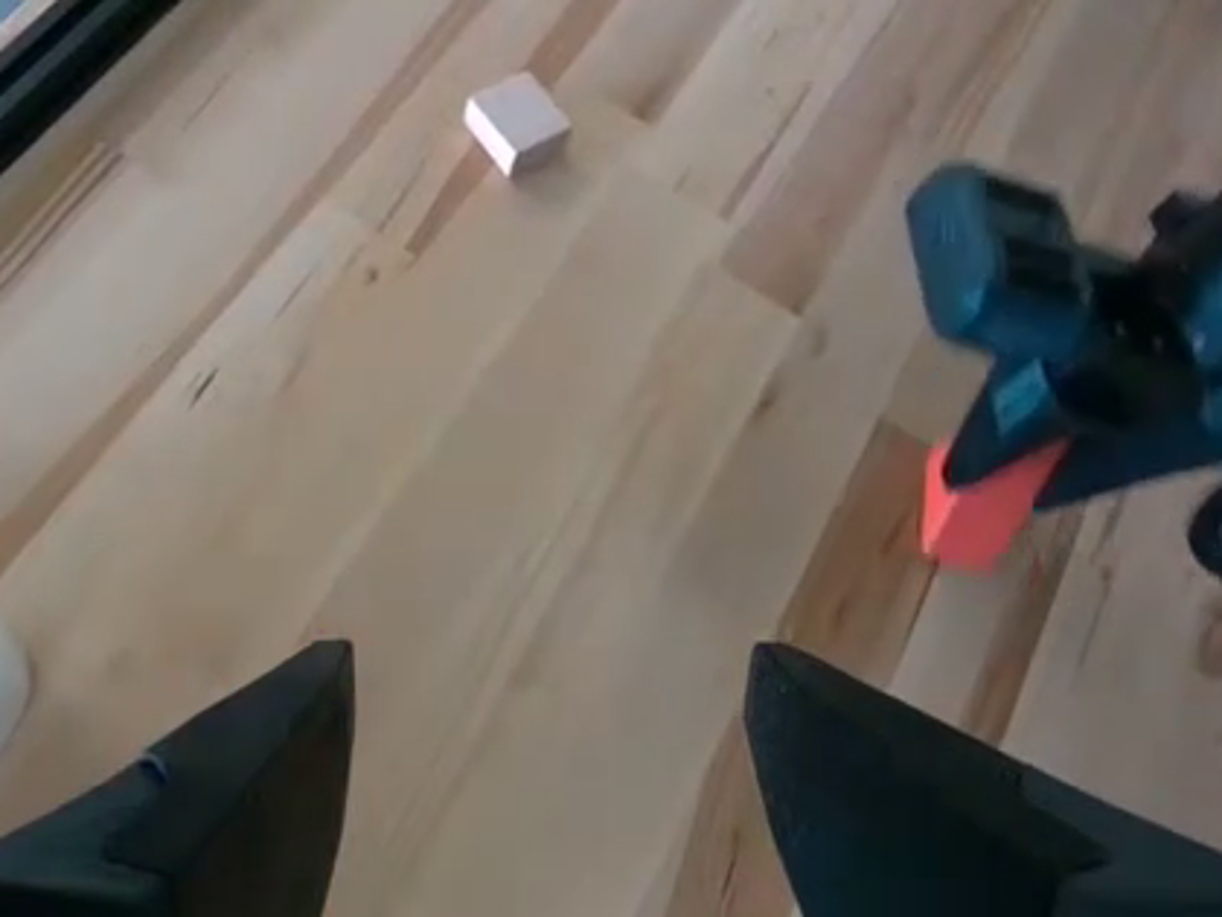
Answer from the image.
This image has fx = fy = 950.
I'm curious how wide the cube at (x=516, y=120) is. Roughly is fine.
0.03 metres

What's the z-distance of the cube at (x=516, y=120) from the camera?
Options: 0.22 metres | 0.36 metres
0.36 metres

